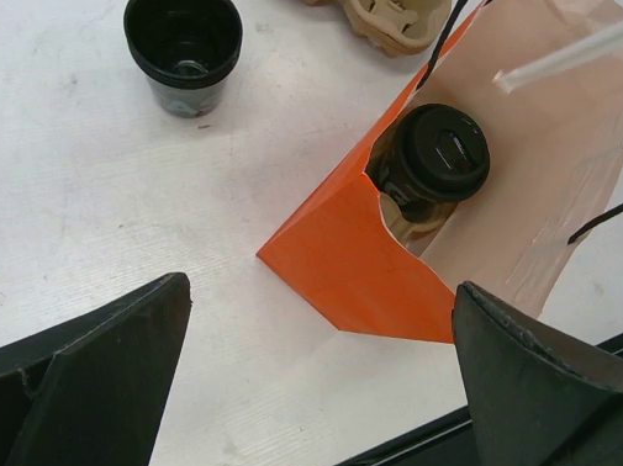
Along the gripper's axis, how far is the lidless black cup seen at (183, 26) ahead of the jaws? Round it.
Approx. 33 centimeters
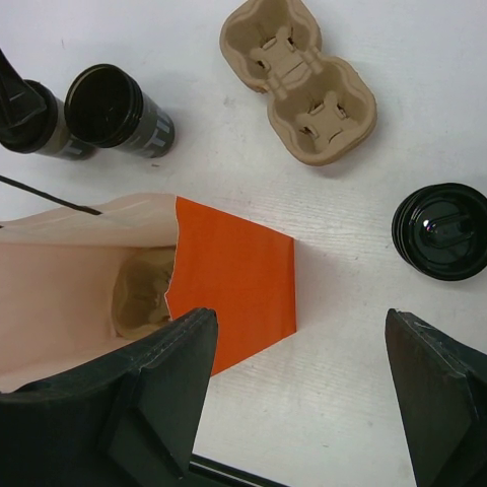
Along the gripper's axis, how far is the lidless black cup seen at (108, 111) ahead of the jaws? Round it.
Approx. 32 centimeters
